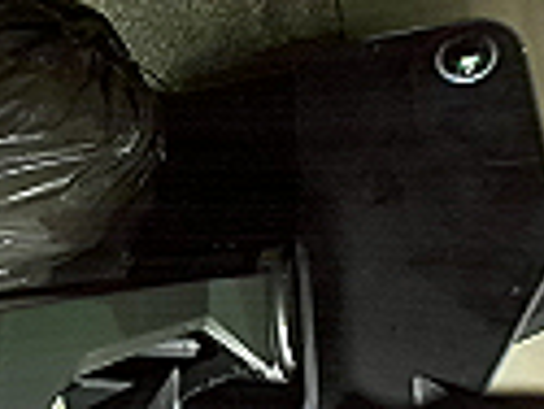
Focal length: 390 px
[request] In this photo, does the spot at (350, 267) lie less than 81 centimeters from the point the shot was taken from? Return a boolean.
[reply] true
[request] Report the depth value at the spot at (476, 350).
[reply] approx. 34 centimeters
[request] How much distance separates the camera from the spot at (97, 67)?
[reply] approx. 28 centimeters
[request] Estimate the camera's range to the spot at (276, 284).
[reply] approx. 31 centimeters
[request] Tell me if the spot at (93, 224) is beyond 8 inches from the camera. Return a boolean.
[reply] true
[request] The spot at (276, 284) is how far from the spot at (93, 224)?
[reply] approx. 16 centimeters
